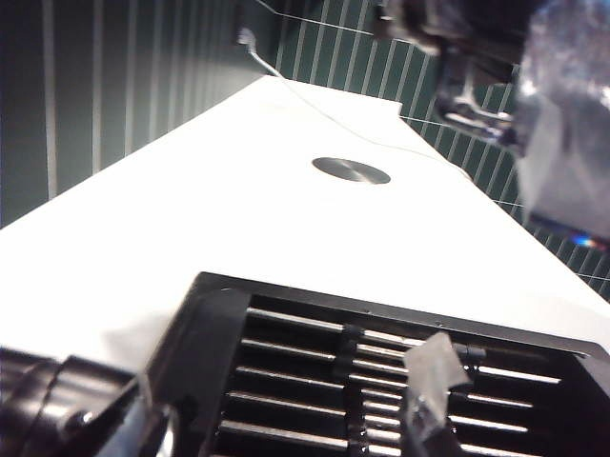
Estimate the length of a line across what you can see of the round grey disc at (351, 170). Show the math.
Physical size: about 16.2 cm
Edge pixels: (312, 162), (390, 179)
Apparent size = sqrt((390 - 312)^2 + (179 - 162)^2) = 80 px
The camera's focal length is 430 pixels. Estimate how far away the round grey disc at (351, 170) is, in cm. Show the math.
Depth = focal length * physical size / apparent size = 430 * 16.2 / 80 = 87.1 cm
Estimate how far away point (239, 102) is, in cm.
131.5
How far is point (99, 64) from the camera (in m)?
0.40
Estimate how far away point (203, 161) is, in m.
0.74
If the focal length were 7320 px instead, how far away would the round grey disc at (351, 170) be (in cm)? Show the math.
Depth = focal length * physical size / apparent size = 7320 * 16.2 / 80 = 1482.3 cm
